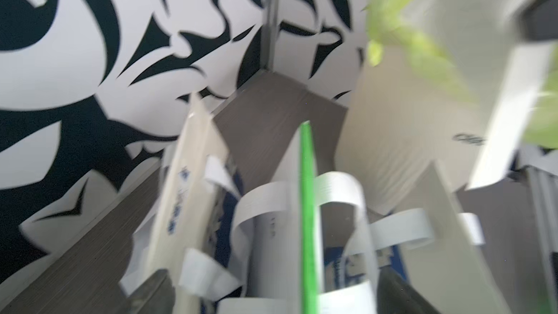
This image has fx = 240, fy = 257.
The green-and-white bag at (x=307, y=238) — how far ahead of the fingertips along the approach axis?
Looks like 49 millimeters.
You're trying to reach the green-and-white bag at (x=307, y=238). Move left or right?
I'd say right.
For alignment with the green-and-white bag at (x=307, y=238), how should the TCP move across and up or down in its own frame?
It's 24 millimeters to the right and 28 millimeters down.
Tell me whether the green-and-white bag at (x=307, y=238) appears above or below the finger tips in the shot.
In the shot, the green-and-white bag at (x=307, y=238) is above the finger tips.
